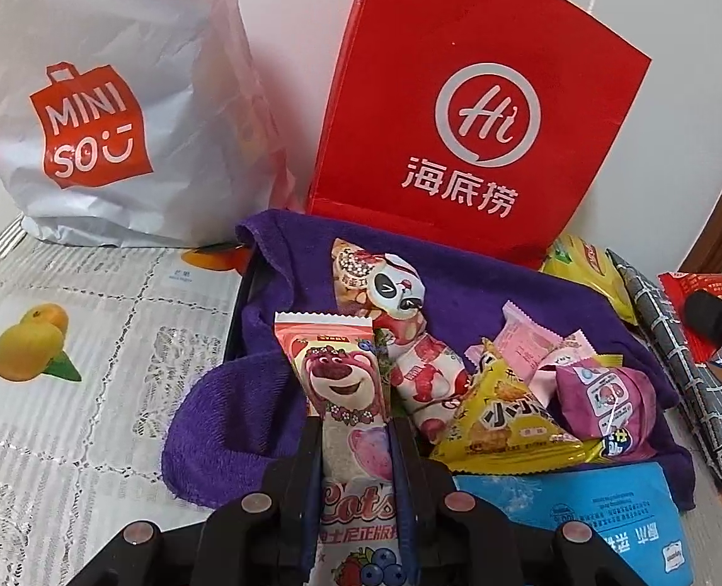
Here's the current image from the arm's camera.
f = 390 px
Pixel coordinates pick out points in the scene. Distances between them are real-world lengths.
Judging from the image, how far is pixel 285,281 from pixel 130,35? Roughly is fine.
~19 cm

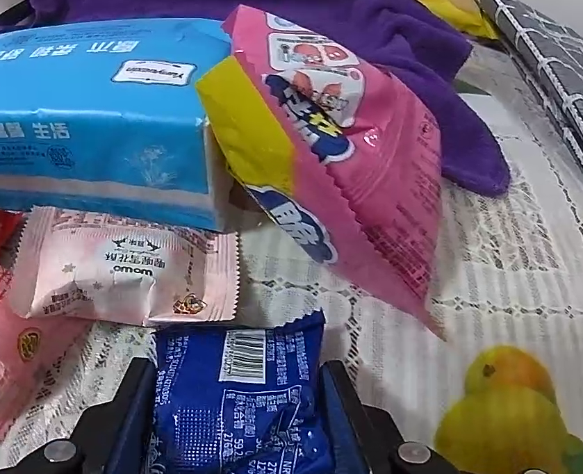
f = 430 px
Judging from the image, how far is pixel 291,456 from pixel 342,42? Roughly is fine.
~27 cm

